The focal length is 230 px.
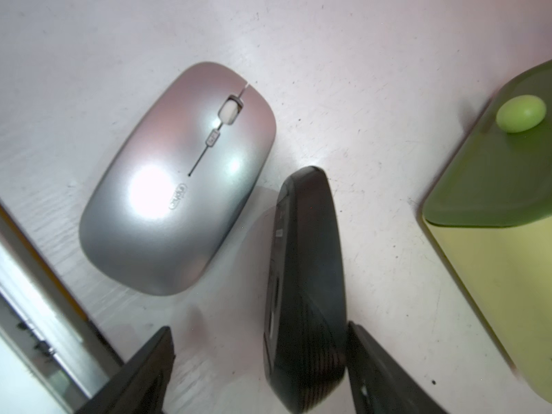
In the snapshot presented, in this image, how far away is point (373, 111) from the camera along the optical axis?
0.571 ft

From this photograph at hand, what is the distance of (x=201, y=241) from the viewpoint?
9.9 centimetres

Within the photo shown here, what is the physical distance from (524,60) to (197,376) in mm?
419

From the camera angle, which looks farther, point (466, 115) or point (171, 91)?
point (466, 115)

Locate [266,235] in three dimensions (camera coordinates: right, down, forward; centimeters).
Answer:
(-0.6, 1.5, 13.4)

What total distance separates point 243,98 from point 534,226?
0.157 metres

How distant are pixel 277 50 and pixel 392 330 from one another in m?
0.194

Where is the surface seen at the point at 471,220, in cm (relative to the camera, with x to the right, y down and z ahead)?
(11.7, 0.8, 14.6)

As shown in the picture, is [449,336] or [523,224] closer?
[523,224]

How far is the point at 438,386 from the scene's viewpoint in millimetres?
188

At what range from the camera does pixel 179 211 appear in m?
0.094

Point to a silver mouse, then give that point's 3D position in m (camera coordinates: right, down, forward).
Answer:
[179, 179], at (-0.040, -0.010, 0.094)

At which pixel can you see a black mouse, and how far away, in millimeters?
(305,286), 79 millimeters

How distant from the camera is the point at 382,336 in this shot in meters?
0.167

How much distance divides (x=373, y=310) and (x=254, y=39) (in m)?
0.181

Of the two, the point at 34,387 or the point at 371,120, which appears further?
the point at 371,120

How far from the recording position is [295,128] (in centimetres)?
14.5

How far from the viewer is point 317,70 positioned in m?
0.155

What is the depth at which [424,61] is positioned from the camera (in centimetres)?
20.1
